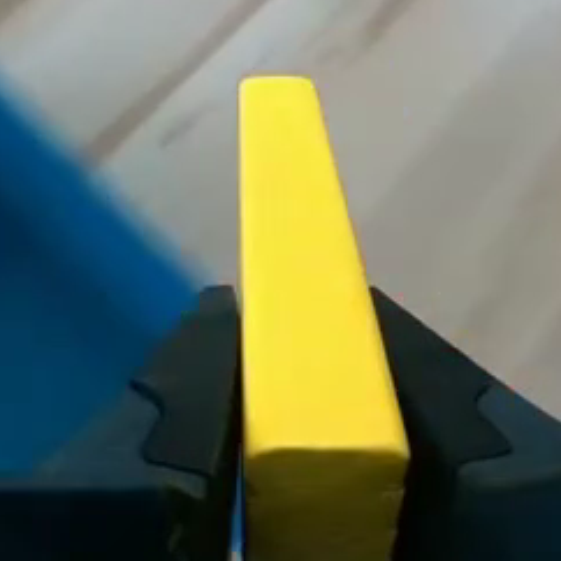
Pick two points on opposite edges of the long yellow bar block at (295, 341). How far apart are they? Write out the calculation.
Physical size ≈ 1.5 cm
Endpoints: (240, 343), (382, 339)
Size in pixels = √((382 − 240)² + (343 − 339)²) = 142 px
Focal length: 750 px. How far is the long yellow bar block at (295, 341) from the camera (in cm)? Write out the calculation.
Distance = focal length × physical size ÷ size in pixels = 750 × 1.5 ÷ 142 = 7.9 cm
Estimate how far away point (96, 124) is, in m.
0.282
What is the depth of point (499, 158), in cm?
32.7
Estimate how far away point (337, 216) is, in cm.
10.1
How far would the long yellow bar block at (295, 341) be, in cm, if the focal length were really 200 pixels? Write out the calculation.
Distance = focal length × physical size ÷ size in pixels = 200 × 1.5 ÷ 142 = 2.1 cm
